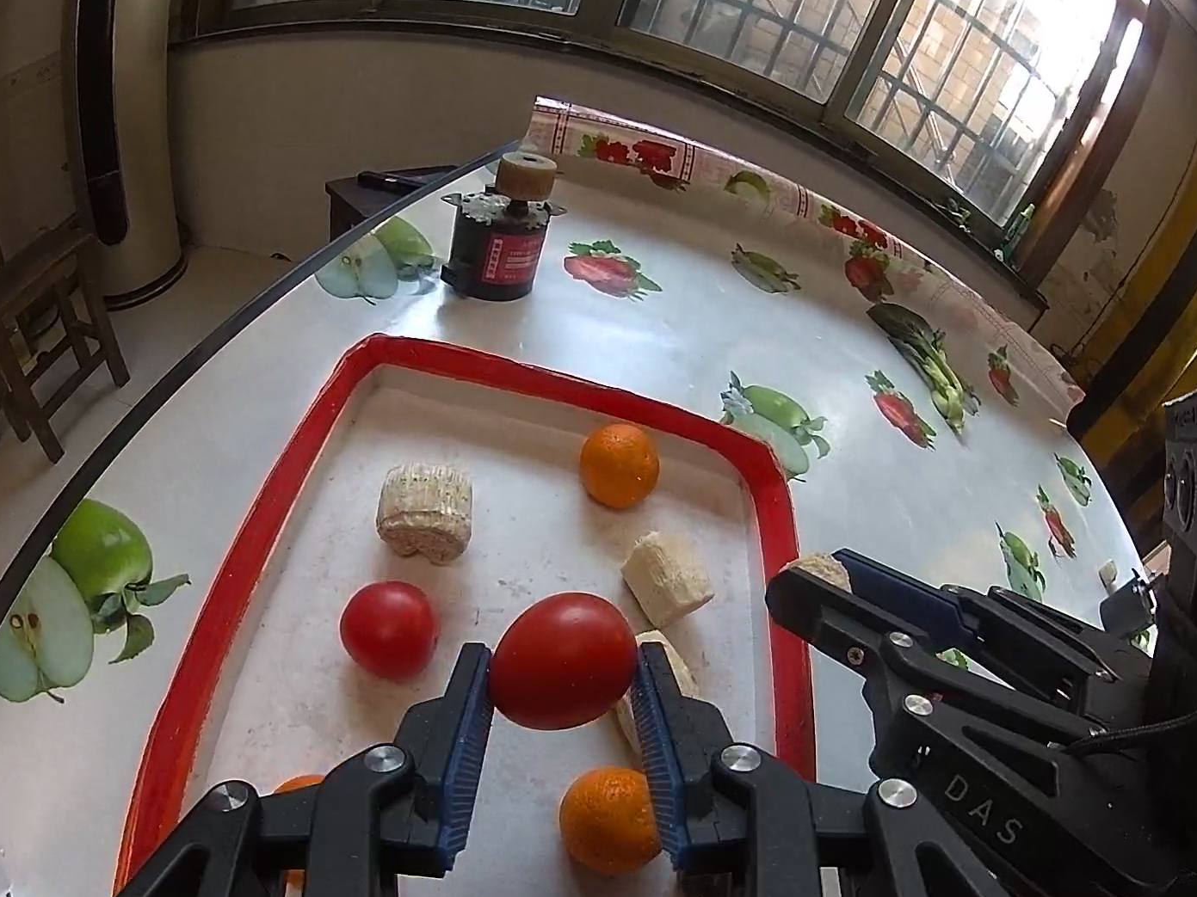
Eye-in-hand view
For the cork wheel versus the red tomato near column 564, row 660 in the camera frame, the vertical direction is up.
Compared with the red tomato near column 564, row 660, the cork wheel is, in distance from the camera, farther.
